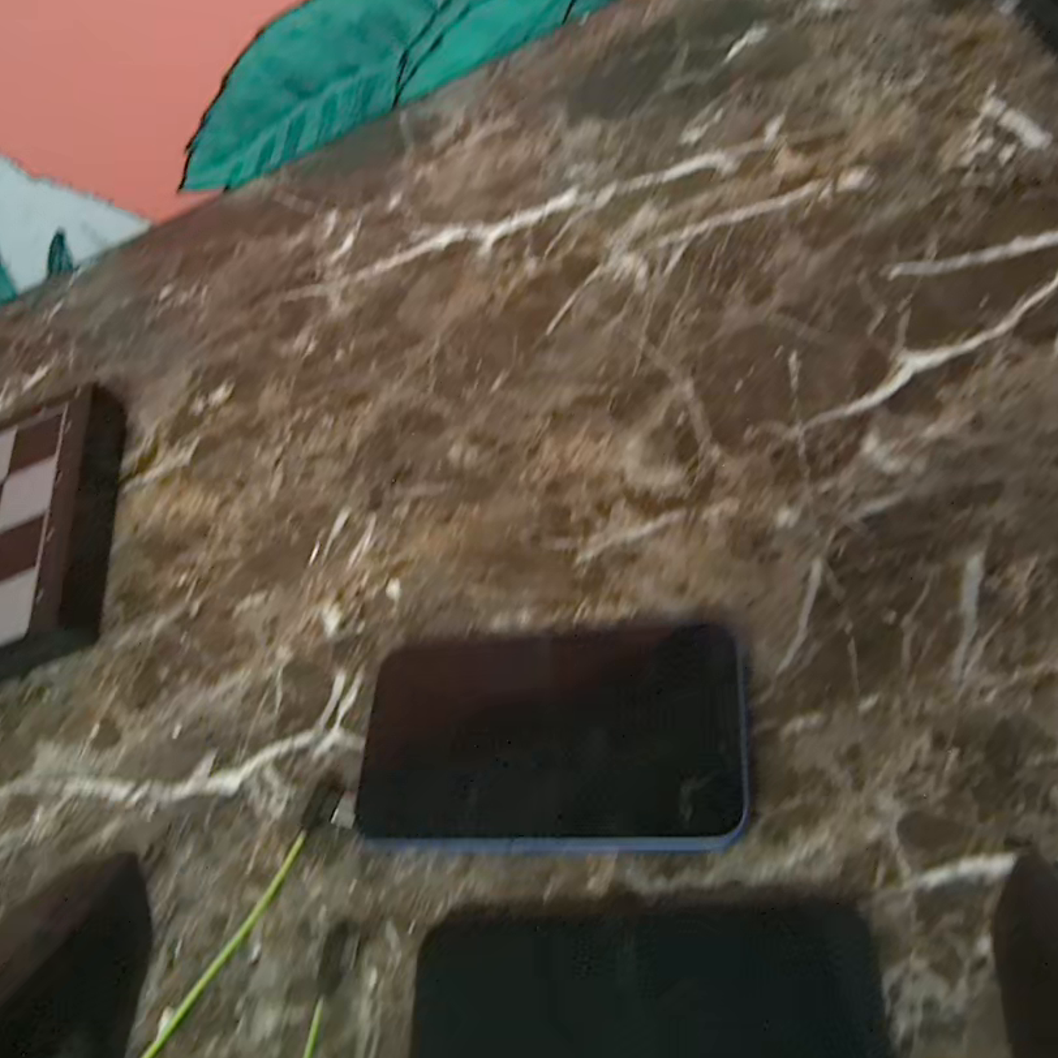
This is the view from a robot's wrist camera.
What's the end-to-end length of the phone at (551,739), in centimetres? 14.5 cm
